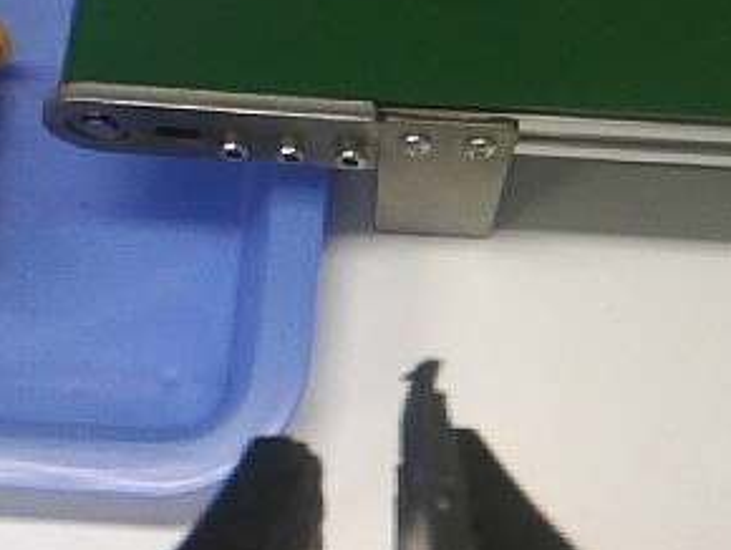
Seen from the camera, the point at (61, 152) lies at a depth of 35.8 cm.
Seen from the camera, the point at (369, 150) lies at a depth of 30.1 cm.
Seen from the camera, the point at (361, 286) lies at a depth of 34.8 cm.
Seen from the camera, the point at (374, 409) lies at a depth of 33.5 cm.
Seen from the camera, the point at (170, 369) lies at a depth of 33.7 cm.
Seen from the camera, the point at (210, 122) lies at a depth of 29.3 cm.
